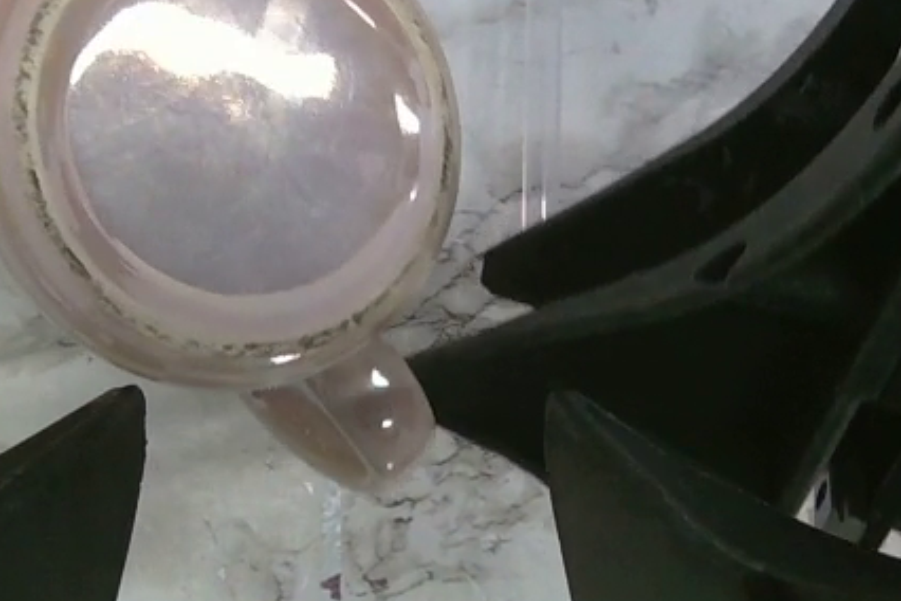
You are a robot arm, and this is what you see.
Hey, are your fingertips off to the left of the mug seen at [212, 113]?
nope

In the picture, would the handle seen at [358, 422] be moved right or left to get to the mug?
left

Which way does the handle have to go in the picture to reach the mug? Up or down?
up

